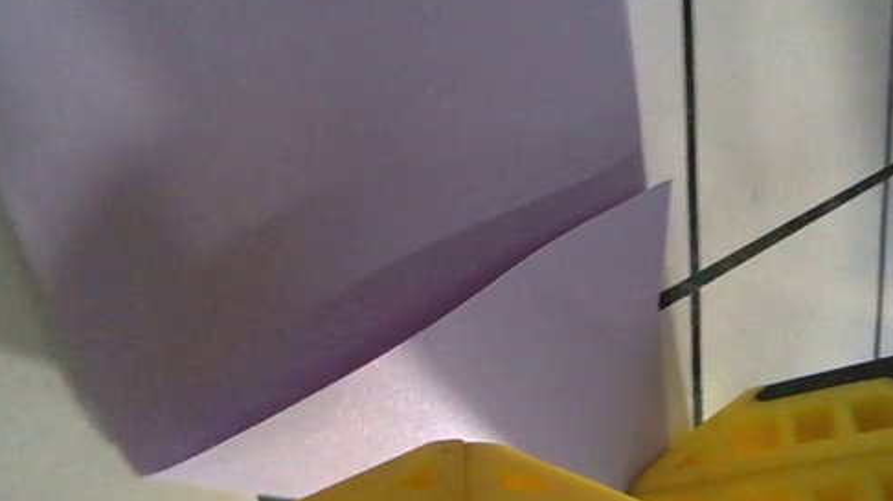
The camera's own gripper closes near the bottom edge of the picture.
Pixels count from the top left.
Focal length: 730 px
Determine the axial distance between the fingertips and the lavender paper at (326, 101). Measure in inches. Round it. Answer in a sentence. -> The axial distance from the jaws to the lavender paper at (326, 101) is 1 in.
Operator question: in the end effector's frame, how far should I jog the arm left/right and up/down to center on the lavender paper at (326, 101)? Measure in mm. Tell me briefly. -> It's 18 mm left and 43 mm up.
